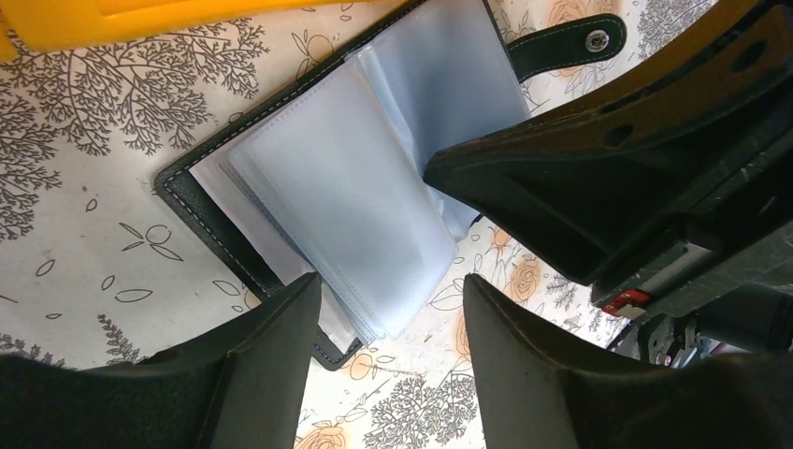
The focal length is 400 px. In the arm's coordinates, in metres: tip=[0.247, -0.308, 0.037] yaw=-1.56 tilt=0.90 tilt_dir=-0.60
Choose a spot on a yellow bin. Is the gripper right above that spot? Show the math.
Yellow bin: pixel (53, 23)
Where the gripper would land: (369, 269)
Offset right in the picture ≈ -0.089 m
Offset up in the picture ≈ 0.071 m
Picture right, in the arm's axes = (cos(yaw), sin(yaw)) = (cos(-1.56), sin(-1.56)) = (0.011, -1.000)
Picture up, in the arm's axes = (-sin(yaw), cos(yaw)) = (1.000, 0.011)
Move = offset right × picture right + offset up × picture up = -0.089 × (0.011, -1.000) + 0.071 × (1.000, 0.011) = (0.070, 0.090) m
New position = tip + move = (0.247, -0.308) + (0.070, 0.090) = (0.317, -0.218) m
Distance to move = √(0.070² + 0.090²) = 0.114 m
Lined up (within 0.02 m)? 0.114 ≥ 0.02, so no
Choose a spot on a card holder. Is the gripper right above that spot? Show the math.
Card holder: pixel (392, 84)
Where the gripper would land: (369, 269)
Offset right in the picture ≈ 0.015 m
Offset up in the picture ≈ 0.074 m
Picture right, in the arm's axes = (cos(yaw), sin(yaw)) = (cos(-1.56), sin(-1.56)) = (0.011, -1.000)
Picture up, in the arm's axes = (-sin(yaw), cos(yaw)) = (1.000, 0.011)
Move = offset right × picture right + offset up × picture up = 0.015 × (0.011, -1.000) + 0.074 × (1.000, 0.011) = (0.074, -0.014) m
New position = tip + move = (0.247, -0.308) + (0.074, -0.014) = (0.321, -0.322) m
Distance to move = √(0.074² + (-0.014)²) = 0.075 m
Lined up (within 0.02 m)? 0.075 ≥ 0.02, so no
